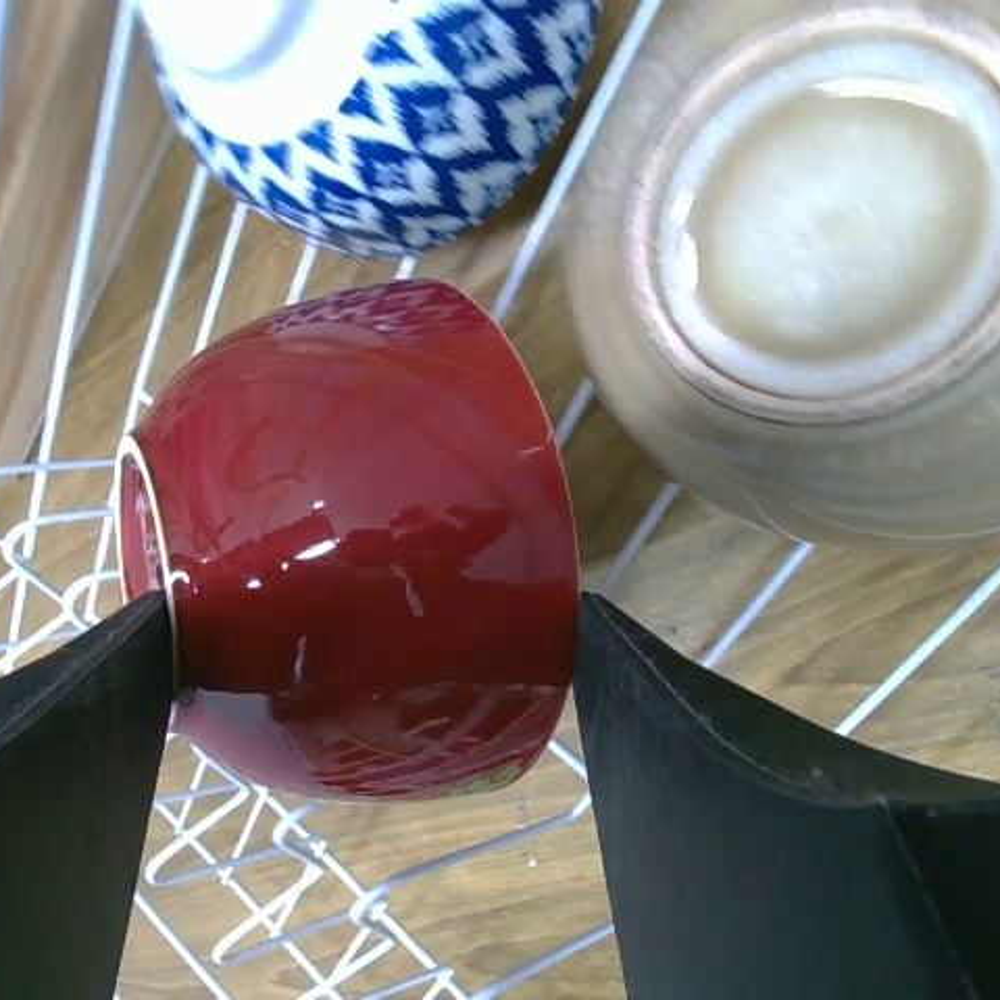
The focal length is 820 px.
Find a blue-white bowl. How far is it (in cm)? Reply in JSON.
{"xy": [376, 123], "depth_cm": 16.6}
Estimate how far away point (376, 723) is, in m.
0.14
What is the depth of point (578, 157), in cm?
19.2
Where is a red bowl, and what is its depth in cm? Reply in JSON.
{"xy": [348, 511], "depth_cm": 12.9}
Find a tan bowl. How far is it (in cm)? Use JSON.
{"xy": [819, 276], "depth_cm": 11.0}
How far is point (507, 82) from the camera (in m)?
0.17
